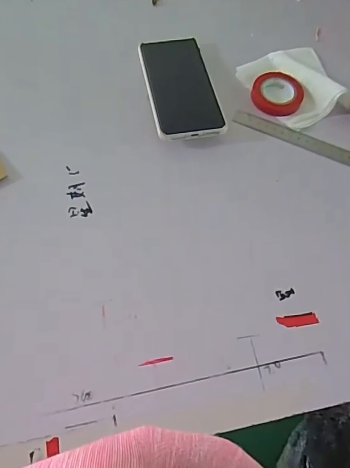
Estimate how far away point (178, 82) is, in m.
0.452
